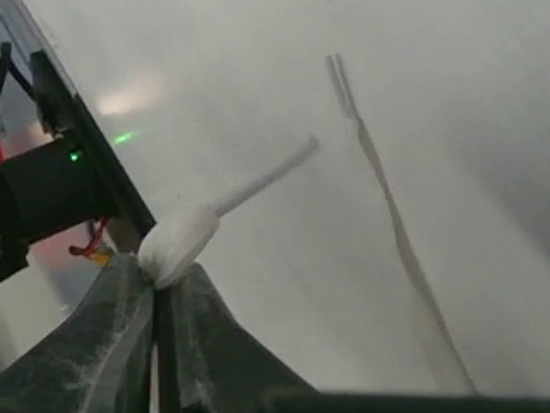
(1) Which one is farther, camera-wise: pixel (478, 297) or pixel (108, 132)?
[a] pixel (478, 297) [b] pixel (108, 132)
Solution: b
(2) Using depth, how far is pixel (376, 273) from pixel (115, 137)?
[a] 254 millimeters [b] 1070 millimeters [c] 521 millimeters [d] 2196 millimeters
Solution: a
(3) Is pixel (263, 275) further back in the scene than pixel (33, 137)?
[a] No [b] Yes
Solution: a
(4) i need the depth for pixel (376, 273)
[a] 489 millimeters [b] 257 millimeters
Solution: b
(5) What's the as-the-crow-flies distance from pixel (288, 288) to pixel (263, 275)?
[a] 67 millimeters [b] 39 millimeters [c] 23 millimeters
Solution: c
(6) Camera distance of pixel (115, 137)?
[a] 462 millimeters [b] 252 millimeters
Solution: a
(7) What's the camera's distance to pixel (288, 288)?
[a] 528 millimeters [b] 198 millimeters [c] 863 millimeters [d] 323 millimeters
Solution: d
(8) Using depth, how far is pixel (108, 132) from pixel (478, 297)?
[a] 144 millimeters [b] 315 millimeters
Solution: b
